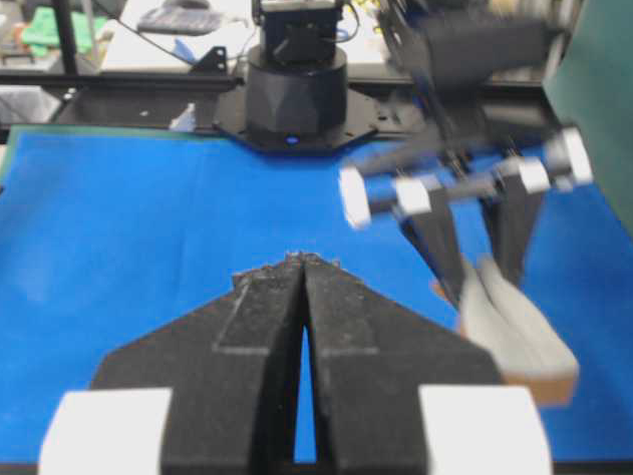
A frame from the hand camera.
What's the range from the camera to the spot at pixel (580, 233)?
About 654mm
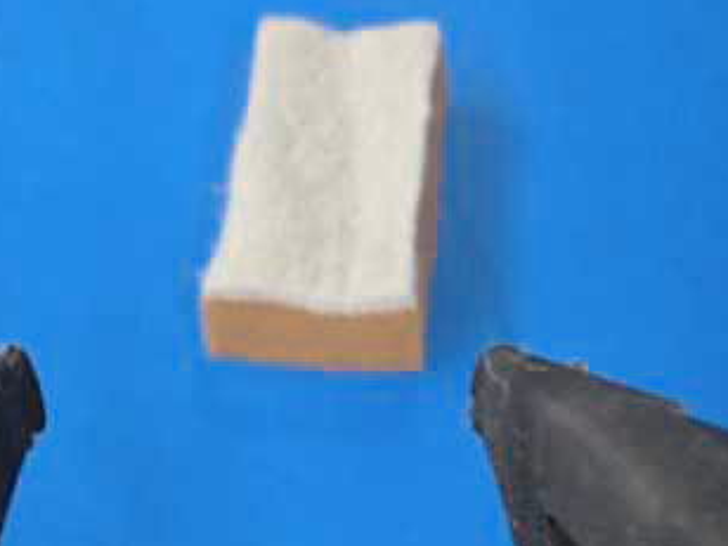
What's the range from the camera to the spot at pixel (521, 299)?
About 417mm
